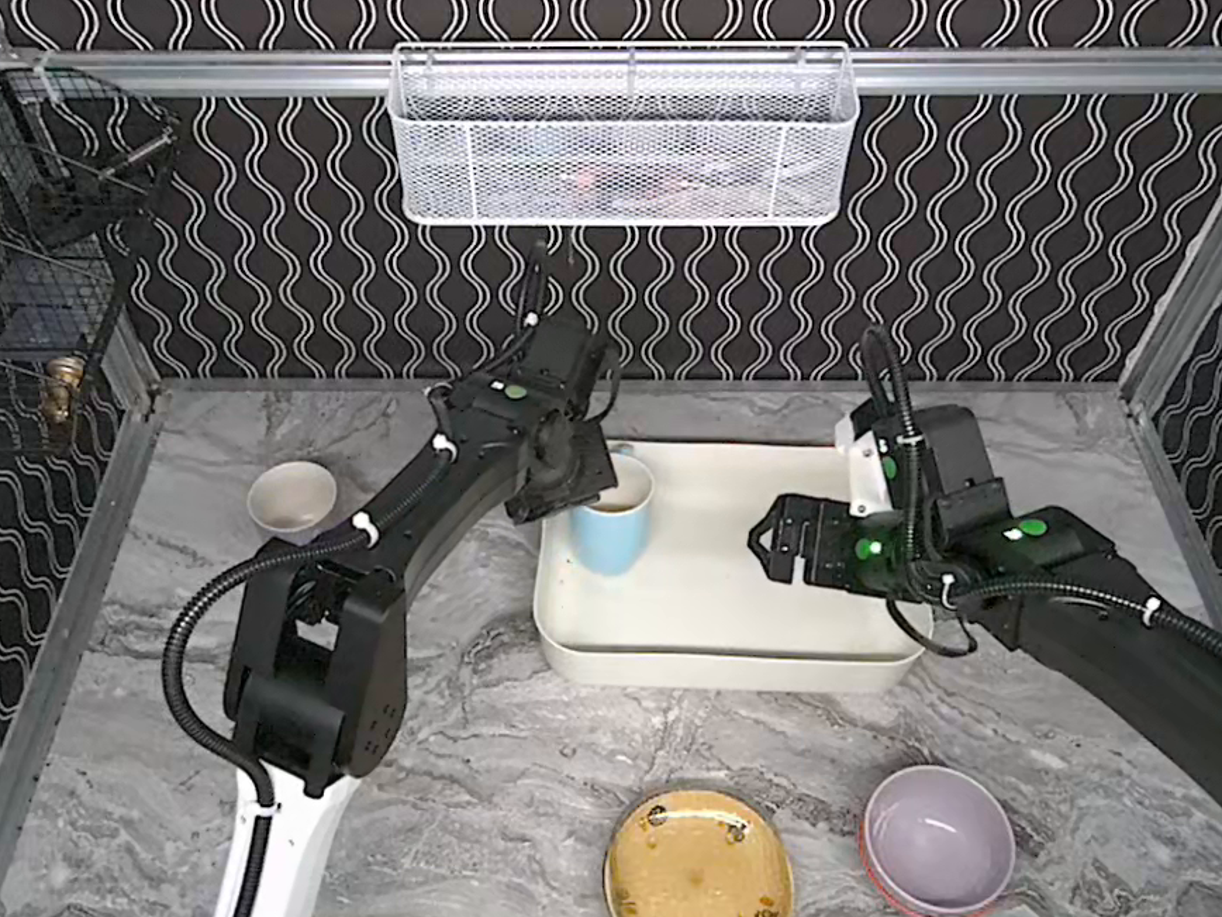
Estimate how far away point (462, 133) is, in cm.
86.7
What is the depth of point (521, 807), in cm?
91.2
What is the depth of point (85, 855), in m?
0.882
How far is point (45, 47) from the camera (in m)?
0.947
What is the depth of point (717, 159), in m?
0.966
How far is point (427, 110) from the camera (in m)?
0.949
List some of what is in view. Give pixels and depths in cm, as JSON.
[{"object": "lavender bowl", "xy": [938, 840], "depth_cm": 85.7}, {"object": "red patterned bowl", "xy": [891, 896], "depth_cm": 80.3}, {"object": "yellow round plate", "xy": [700, 885], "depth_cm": 84.7}]
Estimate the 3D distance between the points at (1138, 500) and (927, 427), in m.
0.604
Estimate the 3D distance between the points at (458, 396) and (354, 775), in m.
0.274
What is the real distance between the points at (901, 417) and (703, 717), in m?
0.406
